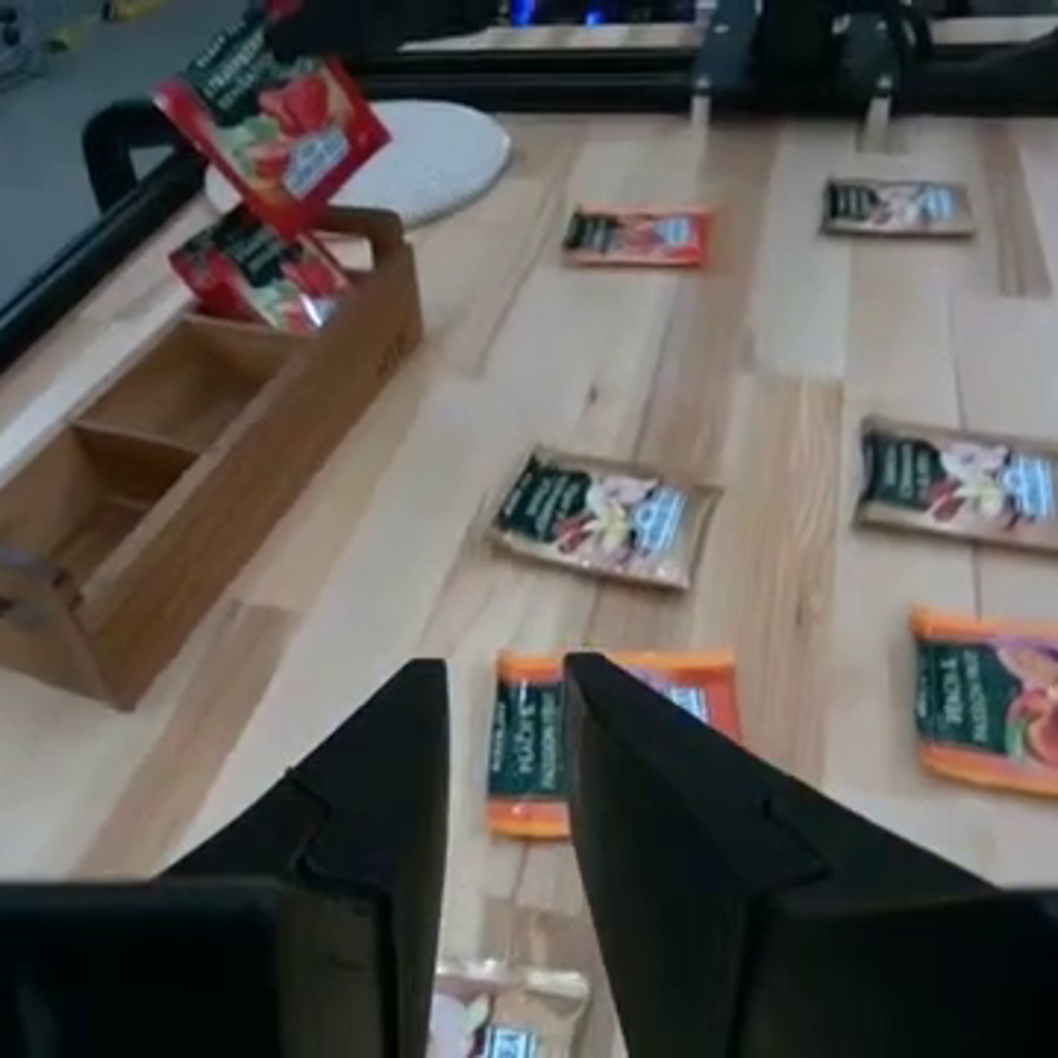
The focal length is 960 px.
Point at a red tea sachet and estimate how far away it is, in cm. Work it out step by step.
Position in the image: (271, 113)
Opposite edges: (220, 170), (337, 63)
Apparent span = sqrt((337 - 220)**2 + (170 - 63)**2) = 159 px
True span ~ 6.5 cm
Distance = focal length * true span / apparent span = 960 * 6.5 / 159 = 39.2 cm
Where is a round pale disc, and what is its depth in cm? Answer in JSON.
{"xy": [439, 163], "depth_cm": 60.3}
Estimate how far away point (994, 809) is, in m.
0.259
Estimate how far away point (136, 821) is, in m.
0.288
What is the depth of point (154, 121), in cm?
63.2
